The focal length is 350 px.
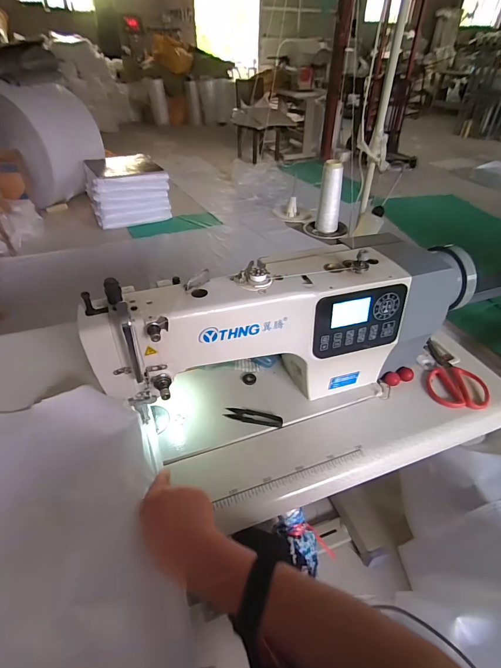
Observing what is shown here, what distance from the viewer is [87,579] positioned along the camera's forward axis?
1.261 ft

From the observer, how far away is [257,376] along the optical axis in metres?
0.66

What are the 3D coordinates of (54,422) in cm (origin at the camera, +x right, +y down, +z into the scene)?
(-30.4, 13.8, 54.4)

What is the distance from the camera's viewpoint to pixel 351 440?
1.841 feet

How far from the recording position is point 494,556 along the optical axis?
26.03 inches

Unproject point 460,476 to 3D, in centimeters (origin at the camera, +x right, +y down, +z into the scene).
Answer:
(45.7, 30.9, 76.1)

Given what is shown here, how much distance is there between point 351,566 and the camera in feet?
3.62

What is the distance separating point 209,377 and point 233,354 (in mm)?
177

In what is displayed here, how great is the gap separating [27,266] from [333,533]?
2.15 m

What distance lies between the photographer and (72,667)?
0.33 meters

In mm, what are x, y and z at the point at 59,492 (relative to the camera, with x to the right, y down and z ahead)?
(-261, 216, 479)

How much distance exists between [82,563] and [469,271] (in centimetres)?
68.7

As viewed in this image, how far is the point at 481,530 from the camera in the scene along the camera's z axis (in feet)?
2.29

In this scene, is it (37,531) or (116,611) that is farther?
(37,531)

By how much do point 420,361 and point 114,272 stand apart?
2.02m

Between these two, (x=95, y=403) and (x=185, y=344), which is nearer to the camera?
(x=185, y=344)

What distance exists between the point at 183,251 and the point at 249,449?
228.2 cm

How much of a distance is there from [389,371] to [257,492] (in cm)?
33.8

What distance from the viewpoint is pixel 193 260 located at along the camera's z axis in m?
2.47

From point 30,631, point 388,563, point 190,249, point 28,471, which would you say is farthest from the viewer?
point 190,249

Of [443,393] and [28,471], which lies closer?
[28,471]

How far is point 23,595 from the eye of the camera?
374 millimetres

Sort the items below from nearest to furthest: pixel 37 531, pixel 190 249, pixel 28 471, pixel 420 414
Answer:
pixel 37 531
pixel 28 471
pixel 420 414
pixel 190 249
